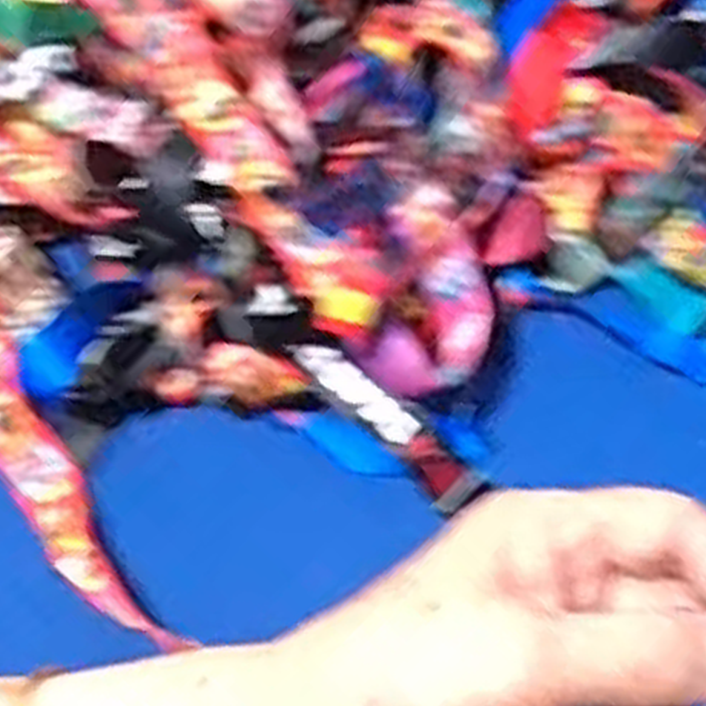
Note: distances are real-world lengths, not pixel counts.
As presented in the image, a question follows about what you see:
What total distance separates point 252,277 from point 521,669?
18.4 centimetres

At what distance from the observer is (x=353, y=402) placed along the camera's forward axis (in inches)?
16.95

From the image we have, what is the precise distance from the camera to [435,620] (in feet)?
1.011

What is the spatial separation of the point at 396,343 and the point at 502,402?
4.9 centimetres

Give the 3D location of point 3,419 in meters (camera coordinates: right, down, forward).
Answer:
(-0.128, 0.025, 0.437)

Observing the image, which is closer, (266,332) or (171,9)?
(266,332)

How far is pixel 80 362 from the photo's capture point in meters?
0.427

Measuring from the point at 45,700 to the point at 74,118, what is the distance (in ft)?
0.704

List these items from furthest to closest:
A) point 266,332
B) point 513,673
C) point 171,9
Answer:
point 171,9 → point 266,332 → point 513,673

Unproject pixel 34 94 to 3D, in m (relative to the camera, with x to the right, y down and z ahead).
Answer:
(-0.120, -0.098, 0.453)

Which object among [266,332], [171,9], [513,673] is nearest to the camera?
[513,673]

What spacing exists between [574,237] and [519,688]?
0.686 feet

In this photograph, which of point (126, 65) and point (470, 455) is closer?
point (470, 455)

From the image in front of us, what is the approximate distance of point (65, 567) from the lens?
42.0 cm

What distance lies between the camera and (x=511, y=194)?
42.7cm

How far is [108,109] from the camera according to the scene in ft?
1.457

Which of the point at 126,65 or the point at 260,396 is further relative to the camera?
the point at 126,65

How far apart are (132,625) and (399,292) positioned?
14.9cm

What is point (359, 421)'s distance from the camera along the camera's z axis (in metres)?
0.430

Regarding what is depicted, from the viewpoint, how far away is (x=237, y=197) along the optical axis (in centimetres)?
43.2

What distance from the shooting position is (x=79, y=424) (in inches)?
17.15

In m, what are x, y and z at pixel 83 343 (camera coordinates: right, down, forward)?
(-0.096, -0.003, 0.426)

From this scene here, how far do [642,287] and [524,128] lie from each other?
0.077 m
